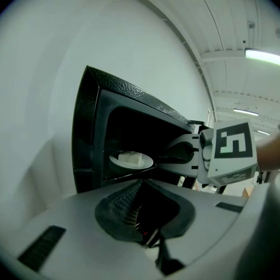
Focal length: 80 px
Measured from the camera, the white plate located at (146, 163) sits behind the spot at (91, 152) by 18.5 cm.
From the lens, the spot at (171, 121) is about 17.1 cm away.
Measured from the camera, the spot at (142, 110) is 11.4 cm away.
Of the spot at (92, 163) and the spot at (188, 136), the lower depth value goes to the spot at (92, 163).
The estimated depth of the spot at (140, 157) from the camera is 26.1 cm.
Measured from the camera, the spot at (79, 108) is 6.5 cm away.
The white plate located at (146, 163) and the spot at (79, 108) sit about 24.0 cm from each other.
